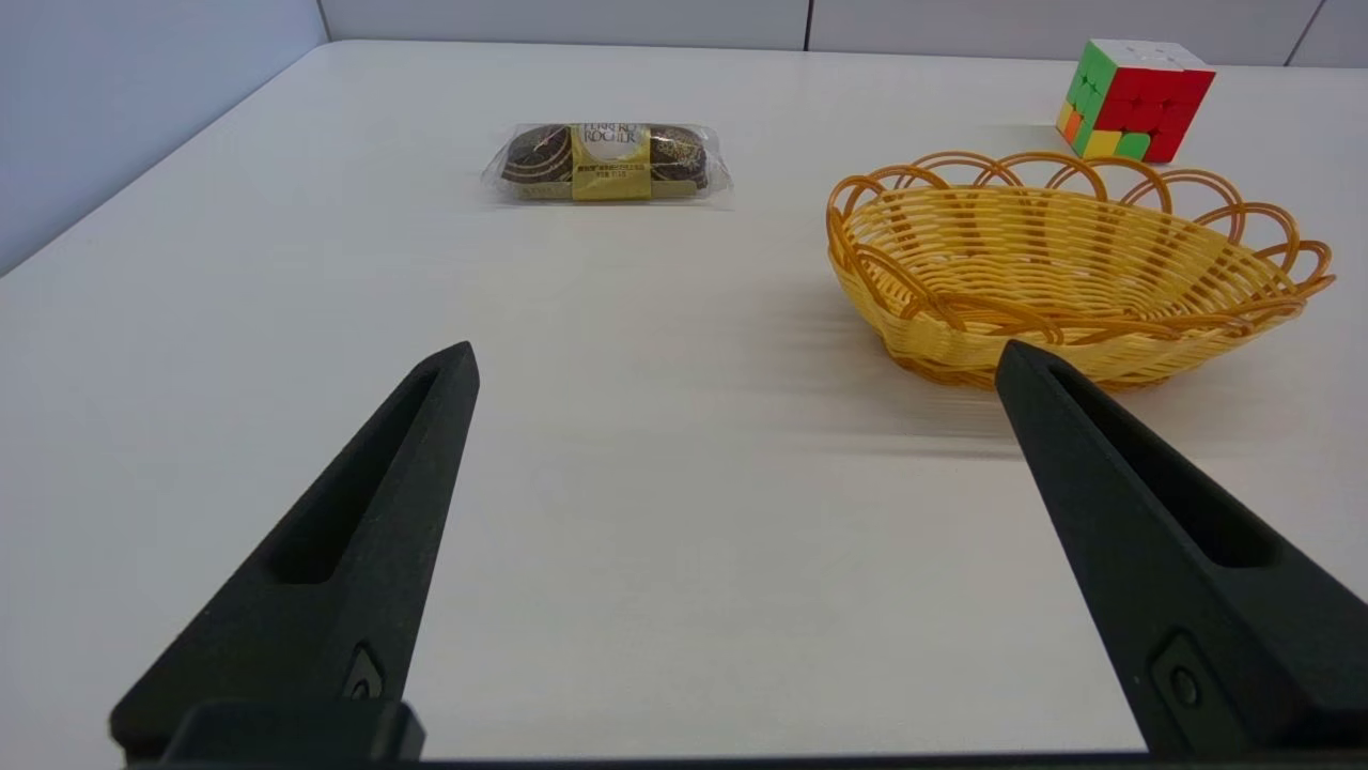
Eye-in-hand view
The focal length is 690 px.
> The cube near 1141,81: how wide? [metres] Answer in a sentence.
The cube near 1141,81 has a width of 0.072 metres.
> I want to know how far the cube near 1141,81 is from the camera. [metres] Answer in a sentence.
The depth of the cube near 1141,81 is 0.395 metres.
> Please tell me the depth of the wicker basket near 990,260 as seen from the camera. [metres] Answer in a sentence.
From the lens, the wicker basket near 990,260 is about 0.302 metres away.
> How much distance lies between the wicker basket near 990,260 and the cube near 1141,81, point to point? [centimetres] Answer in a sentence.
The distance separating the wicker basket near 990,260 and the cube near 1141,81 is roughly 20.0 centimetres.
